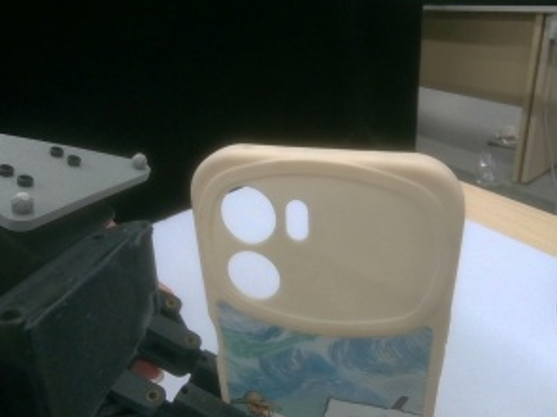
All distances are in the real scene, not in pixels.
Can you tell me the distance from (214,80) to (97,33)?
318 millimetres

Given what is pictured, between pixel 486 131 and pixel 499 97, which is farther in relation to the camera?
pixel 486 131

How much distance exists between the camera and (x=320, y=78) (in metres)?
1.419

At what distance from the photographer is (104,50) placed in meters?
0.817

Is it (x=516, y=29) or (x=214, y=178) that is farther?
(x=516, y=29)

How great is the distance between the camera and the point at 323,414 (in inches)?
5.74

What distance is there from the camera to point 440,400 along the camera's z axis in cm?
25.8

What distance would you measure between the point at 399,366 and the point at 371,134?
1516 millimetres

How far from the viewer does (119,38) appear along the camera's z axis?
839 millimetres

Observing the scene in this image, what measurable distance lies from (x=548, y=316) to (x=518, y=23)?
1498mm

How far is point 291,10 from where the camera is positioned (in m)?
1.236

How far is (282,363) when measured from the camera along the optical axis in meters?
0.141

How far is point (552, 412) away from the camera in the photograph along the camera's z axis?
0.237 metres

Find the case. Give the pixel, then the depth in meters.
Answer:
(329,282), 0.122 meters

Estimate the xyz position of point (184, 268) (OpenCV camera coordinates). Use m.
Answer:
(-0.094, 0.061, 0.427)

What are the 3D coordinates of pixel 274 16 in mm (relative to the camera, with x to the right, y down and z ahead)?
(-9, -562, 1197)

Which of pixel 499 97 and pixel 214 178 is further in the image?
pixel 499 97

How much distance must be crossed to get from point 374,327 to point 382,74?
1423 millimetres
